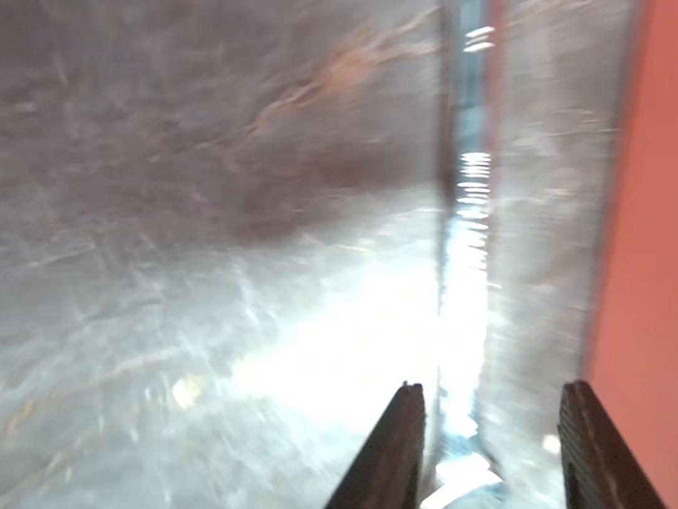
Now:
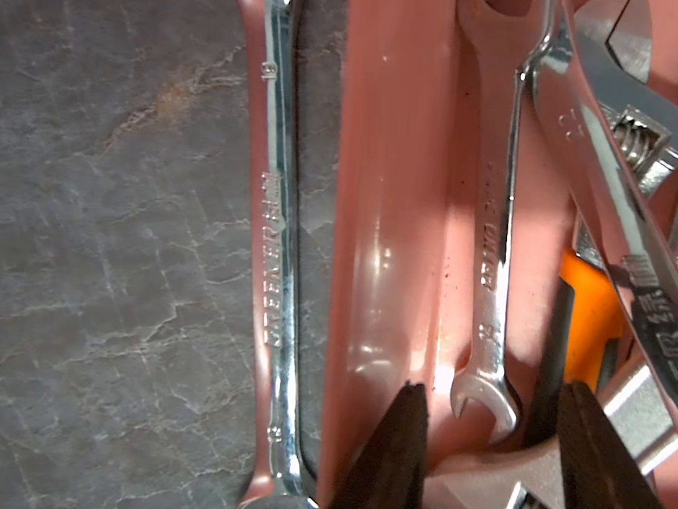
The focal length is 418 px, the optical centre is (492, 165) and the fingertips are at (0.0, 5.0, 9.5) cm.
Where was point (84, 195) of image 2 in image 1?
[212, 200]
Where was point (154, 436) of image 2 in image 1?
[305, 474]
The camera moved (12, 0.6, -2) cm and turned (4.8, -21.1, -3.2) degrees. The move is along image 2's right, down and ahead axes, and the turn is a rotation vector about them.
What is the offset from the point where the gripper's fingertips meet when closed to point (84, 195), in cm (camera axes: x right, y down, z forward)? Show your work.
In image 1: (212, 200)
Lens distortion: small
With the camera's turn undone = (212, 200) rotated by (-4.8, 21.1, 3.2) degrees = (394, 218)
Parallax in x = 394 − 84 = 310 px
Pixels from centre = 394 − 492 = -98 px
Depth = (focal length × move right − pixels from centre × move ahead) / parallax = (418 × 12 − (-98) × (-2)) / 310 = (5016 − 196) / 310 = 4820 / 310 = 15.5 cm
Right of the camera = (x − centre x) × depth / focal length = (84 − 492) × 15.5 / 418 = -15.1 cm
Down from the camera = (y − centre y) × depth / focal length = (195 − 165) × 15.5 / 418 = 1.1 cm
Offset = (right, down, depth) − fingertips = (-15.1, 1.1, 15.5) − (0.0, 5.0, 9.5) = (-15.1, -3.9, 6.0) cm
Between the fingers? no
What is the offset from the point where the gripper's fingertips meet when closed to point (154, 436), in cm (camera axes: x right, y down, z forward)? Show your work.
In image 1: (305, 474)
Lens distortion: small
With the camera's turn undone = (305, 474) rotated by (-4.8, 21.1, 3.2) degrees = (447, 491)
Parallax in x = 447 − 154 = 293 px
Pixels from centre = 447 − 492 = -45 px
Depth = (focal length × move right − pixels from centre × move ahead) / parallax = (418 × 12 − (-45) × (-2)) / 293 = (5016 − 90) / 293 = 4926 / 293 = 16.8 cm
Right of the camera ≈ -13.7 cm
Down from the camera ≈ 10.2 cm
Offset = (right, down, depth) − fingertips = (-13.7, 10.2, 16.8) − (0.0, 5.0, 9.5) = (-13.7, 5.2, 7.3) cm
Between the fingers? no
